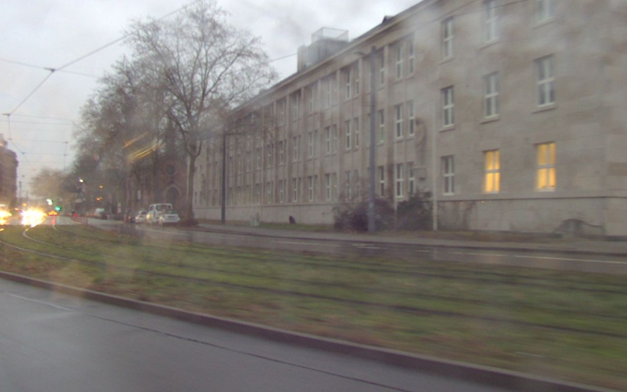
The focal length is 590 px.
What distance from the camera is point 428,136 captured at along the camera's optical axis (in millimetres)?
32329

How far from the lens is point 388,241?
2429 centimetres

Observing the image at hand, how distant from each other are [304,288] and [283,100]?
4414 cm

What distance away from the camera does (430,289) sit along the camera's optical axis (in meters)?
10.0

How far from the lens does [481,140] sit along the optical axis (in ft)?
93.3

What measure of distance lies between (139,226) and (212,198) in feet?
51.0

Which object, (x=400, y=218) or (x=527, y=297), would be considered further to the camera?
(x=400, y=218)

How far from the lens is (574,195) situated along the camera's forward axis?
76.9 ft

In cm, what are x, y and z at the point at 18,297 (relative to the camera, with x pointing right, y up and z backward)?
(-504, -167, -981)

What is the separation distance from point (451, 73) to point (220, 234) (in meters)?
15.6

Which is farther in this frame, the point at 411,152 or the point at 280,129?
the point at 280,129

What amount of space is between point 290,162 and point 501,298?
42.6 m

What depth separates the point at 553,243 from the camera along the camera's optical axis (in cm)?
2177

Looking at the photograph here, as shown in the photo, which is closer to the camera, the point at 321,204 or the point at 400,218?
the point at 400,218

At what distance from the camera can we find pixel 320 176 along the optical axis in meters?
45.3

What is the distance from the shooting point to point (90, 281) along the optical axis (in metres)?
11.1

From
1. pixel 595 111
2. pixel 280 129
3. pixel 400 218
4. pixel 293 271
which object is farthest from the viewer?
pixel 280 129

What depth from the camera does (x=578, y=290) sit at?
34.0ft

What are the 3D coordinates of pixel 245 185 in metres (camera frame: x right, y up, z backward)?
(-7.34, 1.14, -63.30)

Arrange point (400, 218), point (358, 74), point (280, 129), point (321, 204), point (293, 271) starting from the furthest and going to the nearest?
point (280, 129)
point (321, 204)
point (358, 74)
point (400, 218)
point (293, 271)

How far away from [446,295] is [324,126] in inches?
1430

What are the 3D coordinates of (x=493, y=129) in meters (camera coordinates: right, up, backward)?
(8.28, 2.98, -27.76)

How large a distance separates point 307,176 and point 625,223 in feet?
93.8
